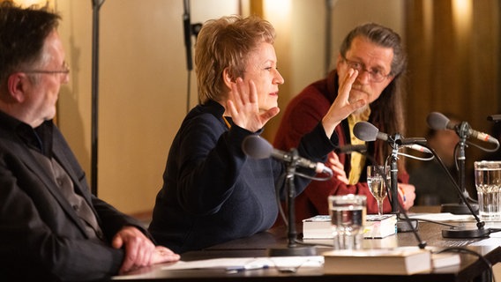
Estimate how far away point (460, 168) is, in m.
6.676
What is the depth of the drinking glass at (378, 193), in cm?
591.4
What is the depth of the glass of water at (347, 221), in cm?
429.7
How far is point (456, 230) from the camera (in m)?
5.277
